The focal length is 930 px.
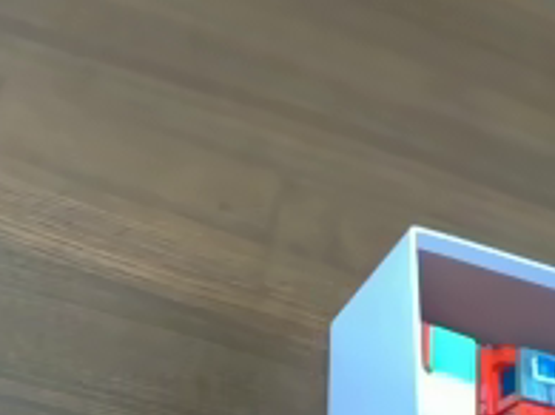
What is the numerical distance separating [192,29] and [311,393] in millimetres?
245

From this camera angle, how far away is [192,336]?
1.454 ft

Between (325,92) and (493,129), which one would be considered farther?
(493,129)

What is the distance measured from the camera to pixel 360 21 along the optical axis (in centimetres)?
64.0

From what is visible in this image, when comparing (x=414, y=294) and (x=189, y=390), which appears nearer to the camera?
(x=414, y=294)

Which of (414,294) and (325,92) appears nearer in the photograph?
(414,294)

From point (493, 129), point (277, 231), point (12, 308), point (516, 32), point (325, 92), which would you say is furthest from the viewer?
point (516, 32)

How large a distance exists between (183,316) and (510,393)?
0.511 feet

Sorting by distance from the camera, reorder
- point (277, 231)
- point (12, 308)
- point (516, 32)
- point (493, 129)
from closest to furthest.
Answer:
1. point (12, 308)
2. point (277, 231)
3. point (493, 129)
4. point (516, 32)

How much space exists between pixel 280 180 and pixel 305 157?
0.028 meters

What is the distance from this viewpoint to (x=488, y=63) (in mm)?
663

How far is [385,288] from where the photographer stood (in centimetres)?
42.0

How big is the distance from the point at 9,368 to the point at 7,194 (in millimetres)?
92

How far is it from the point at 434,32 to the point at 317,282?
0.844 ft

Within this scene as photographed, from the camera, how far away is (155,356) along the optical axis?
0.430 metres

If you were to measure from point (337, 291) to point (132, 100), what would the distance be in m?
0.156

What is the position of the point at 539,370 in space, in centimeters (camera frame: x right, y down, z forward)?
(11.8, 7.3, 42.0)

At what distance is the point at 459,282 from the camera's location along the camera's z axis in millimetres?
435

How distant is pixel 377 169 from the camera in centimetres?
55.8

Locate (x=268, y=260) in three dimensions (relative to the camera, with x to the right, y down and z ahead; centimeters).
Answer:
(-0.4, 2.7, 48.8)

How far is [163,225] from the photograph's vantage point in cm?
47.6

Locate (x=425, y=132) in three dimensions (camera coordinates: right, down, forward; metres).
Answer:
(0.095, -0.049, 0.593)

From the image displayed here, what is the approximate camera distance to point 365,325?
0.431 metres
